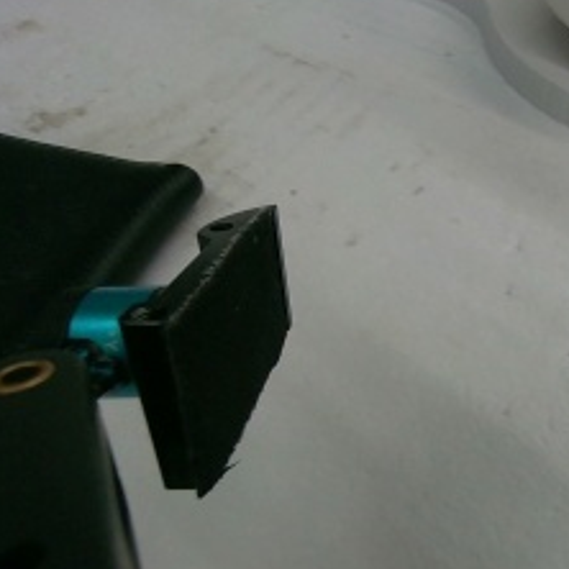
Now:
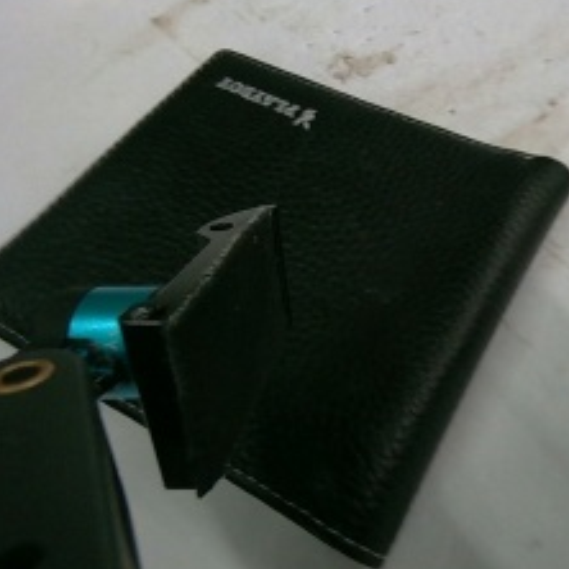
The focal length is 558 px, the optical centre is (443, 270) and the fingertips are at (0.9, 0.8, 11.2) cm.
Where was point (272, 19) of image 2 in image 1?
out of view
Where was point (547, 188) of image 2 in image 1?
[175, 186]
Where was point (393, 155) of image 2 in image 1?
[51, 176]
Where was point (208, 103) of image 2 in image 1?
out of view
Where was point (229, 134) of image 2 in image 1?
out of view
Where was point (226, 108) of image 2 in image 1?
out of view
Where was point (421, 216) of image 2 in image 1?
[68, 216]
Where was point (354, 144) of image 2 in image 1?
[20, 173]
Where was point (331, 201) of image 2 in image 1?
out of view
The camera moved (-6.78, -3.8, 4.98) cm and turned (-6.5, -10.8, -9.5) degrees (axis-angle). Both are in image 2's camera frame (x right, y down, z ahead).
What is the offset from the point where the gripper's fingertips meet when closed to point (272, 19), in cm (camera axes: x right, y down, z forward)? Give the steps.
In image 1: out of view, so can't triangulate
Estimated depth ≈ 18.8 cm
Right of the camera = (x - centre x) * depth / focal length = (272 - 443) * 18.8 / 558 = -5.8 cm
Down from the camera = (y - centre y) * depth / focal length = (19 - 270) * 18.8 / 558 = -8.5 cm
Offset = (right, down, depth) - fingertips = (-5.8, -8.5, 18.8) - (0.9, 0.8, 11.2) = (-6.7, -9.3, 7.6) cm
Would closing now pinch that exact spot? no
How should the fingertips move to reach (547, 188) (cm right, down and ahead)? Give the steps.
In image 1: (175, 186)
Lens distortion: small
With the camera's turn undone = (175, 186) rotated by (6.5, 10.8, 9.5) degrees = (311, 94)
Parallax in x = 311 - 547 = -236 px
Pixels from centre = 311 - 443 = -132 px
Depth = (focal length * move right - pixels from centre * move ahead) / parallax = (558 * (-6.78) - (-132) * 4.98) / (-236) = (-3783.24 - (-657.36)) / (-236) = -3125.88 / (-236) = 13.2 cm
Right of the camera = (x - centre x) * depth / focal length = (547 - 443) * 13.2 / 558 = 2.5 cm
Down from the camera = (y - centre y) * depth / focal length = (188 - 270) * 13.2 / 558 = -1.9 cm
Offset = (right, down, depth) - fingertips = (2.5, -1.9, 13.2) - (0.9, 0.8, 11.2) = (1.6, -2.7, 2.0) cm
Would closing now pinch that exact spot? no
